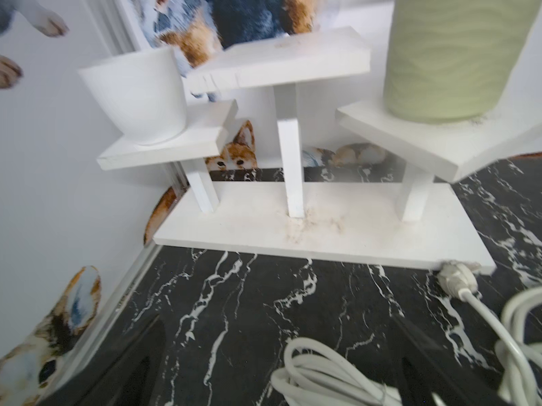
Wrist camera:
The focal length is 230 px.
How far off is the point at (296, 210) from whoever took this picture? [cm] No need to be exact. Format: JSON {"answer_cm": 35}
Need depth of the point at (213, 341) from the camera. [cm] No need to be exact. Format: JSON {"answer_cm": 26}
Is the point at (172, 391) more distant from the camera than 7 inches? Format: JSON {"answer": true}
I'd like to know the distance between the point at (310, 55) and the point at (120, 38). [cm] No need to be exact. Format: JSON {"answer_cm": 40}
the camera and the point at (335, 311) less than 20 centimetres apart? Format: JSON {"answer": false}
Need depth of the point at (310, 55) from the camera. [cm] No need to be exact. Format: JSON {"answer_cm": 18}
